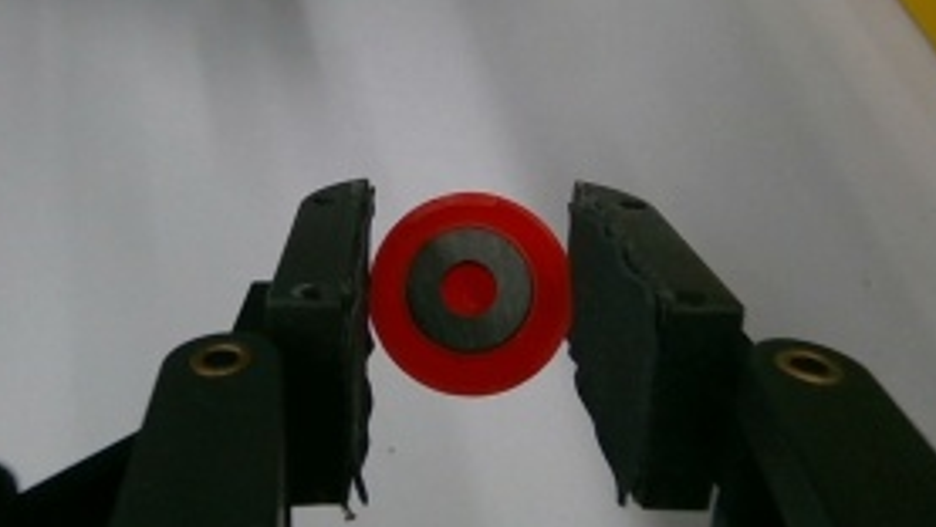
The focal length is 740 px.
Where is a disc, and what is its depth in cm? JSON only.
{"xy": [471, 305], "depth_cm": 8.5}
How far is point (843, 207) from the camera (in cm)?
19.0
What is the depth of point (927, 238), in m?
0.182
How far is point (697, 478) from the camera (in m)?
0.076
